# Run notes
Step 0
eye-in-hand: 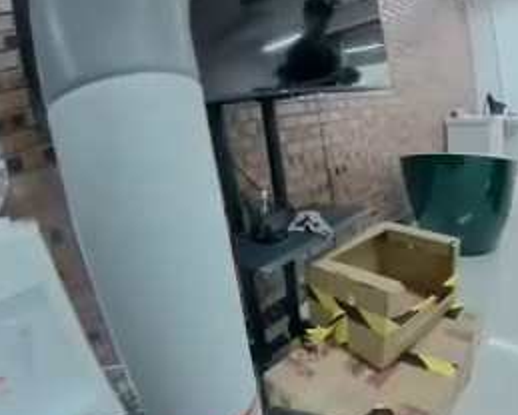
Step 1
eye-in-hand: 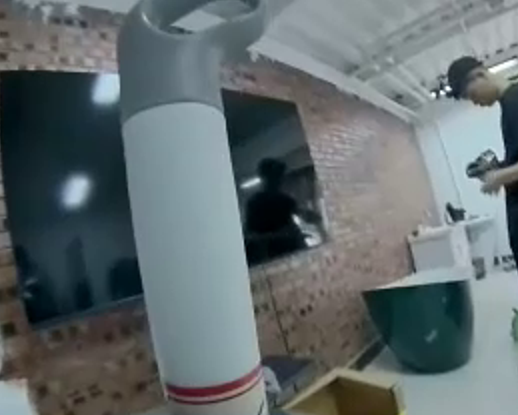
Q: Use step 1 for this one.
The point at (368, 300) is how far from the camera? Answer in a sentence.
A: The point at (368, 300) sits 1.91 metres from the camera.
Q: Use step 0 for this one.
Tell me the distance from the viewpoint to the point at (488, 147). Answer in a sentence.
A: The camera depth at the point at (488, 147) is 2.82 metres.
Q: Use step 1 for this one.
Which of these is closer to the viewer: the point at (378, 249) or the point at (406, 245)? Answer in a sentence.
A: Between the point at (378, 249) and the point at (406, 245), the lens is nearest to the point at (378, 249).
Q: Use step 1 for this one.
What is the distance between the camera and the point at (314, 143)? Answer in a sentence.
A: The point at (314, 143) lies at roughly 2.47 metres from the camera.
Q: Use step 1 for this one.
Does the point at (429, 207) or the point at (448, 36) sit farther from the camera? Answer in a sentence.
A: Of the point at (429, 207) and the point at (448, 36), the one sitting further away is the point at (429, 207).
